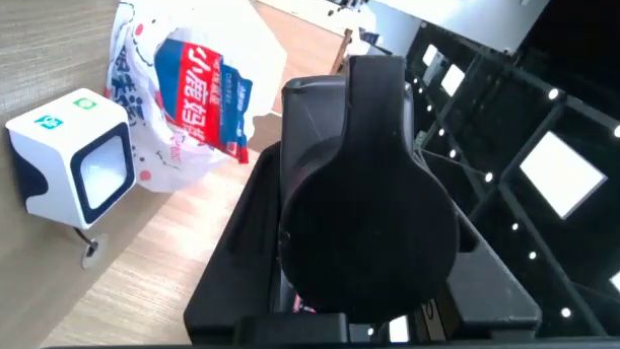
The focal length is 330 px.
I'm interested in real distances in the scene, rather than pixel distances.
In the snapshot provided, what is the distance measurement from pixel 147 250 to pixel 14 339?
230mm

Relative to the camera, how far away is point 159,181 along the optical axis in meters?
0.50

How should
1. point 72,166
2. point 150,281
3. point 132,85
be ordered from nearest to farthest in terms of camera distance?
point 72,166 → point 132,85 → point 150,281

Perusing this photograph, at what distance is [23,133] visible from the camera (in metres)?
0.26

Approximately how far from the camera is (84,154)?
294 mm

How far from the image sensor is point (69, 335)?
0.46m

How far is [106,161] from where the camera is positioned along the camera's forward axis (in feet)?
1.07

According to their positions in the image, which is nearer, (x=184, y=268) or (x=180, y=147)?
(x=180, y=147)

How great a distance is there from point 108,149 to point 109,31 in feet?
0.42

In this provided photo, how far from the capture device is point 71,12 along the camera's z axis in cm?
28.7

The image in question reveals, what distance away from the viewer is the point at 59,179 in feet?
0.94

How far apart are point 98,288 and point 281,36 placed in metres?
0.71

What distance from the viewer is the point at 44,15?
0.863 ft

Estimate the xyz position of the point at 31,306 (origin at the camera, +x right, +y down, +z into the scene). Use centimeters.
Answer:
(-34.4, 16.4, 40.3)

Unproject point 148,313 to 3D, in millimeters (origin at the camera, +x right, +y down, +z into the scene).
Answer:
(-260, 225, 528)

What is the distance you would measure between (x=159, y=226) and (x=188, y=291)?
0.505 feet

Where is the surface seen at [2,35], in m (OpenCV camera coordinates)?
(-0.225, -0.102, 0.237)

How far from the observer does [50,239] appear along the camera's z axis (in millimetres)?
386

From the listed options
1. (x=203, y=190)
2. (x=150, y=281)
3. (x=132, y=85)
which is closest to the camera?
(x=132, y=85)

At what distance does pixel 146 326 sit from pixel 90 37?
0.42 meters

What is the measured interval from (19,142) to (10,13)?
9.9 cm

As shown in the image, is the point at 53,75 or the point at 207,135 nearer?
the point at 53,75

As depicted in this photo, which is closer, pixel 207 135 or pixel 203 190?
pixel 207 135
